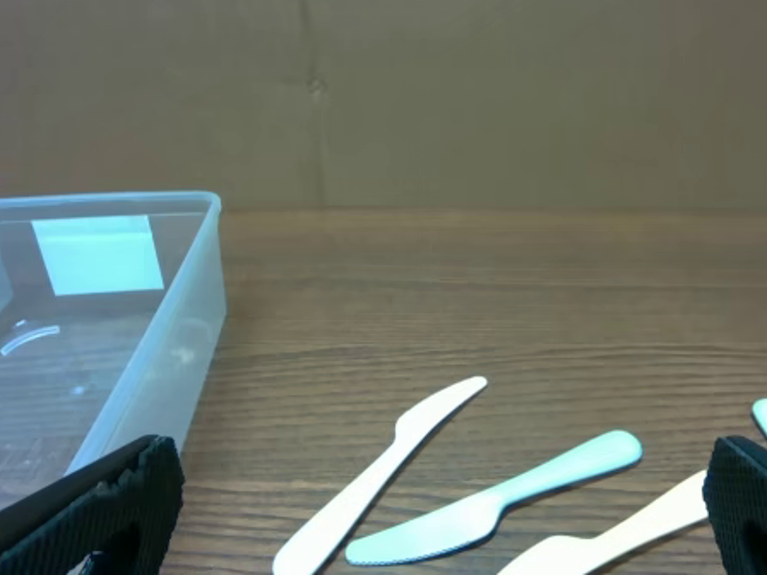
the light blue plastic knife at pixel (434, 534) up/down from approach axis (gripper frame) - down by 165 millimeters
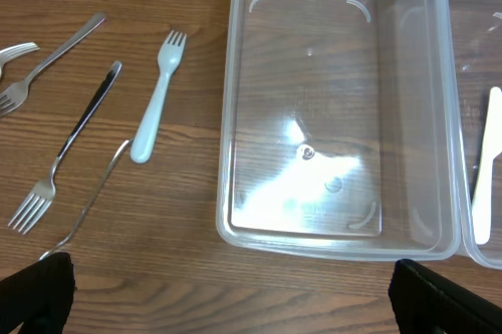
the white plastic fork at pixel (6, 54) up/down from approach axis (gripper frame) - up by 14 millimeters
